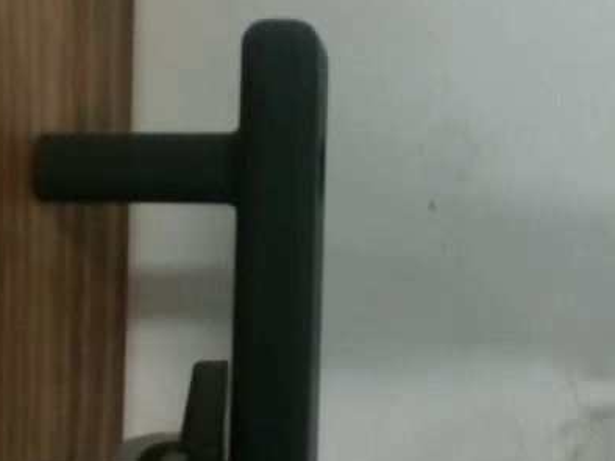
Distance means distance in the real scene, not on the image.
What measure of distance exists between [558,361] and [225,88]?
10.8 centimetres

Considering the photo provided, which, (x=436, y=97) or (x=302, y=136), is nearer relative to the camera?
(x=302, y=136)

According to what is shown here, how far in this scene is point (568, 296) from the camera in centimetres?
23.1

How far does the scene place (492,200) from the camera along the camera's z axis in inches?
9.25

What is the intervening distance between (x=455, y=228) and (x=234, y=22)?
0.257 ft

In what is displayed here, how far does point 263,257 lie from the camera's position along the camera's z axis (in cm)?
14.9

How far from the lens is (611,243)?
230mm

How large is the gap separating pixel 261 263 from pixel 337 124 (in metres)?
0.10

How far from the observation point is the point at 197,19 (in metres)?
0.25

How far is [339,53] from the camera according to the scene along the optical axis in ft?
0.79

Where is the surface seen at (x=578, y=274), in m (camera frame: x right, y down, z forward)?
(0.065, 0.011, 0.231)

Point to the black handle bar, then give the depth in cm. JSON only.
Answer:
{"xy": [278, 249], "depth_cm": 14.9}

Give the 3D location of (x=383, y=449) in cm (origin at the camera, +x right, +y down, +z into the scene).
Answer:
(1.9, 5.5, 23.9)

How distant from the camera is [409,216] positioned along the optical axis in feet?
0.78

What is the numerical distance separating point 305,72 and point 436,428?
0.12 m

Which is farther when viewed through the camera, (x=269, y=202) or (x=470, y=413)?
(x=470, y=413)

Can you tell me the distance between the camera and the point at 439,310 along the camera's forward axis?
0.24 m
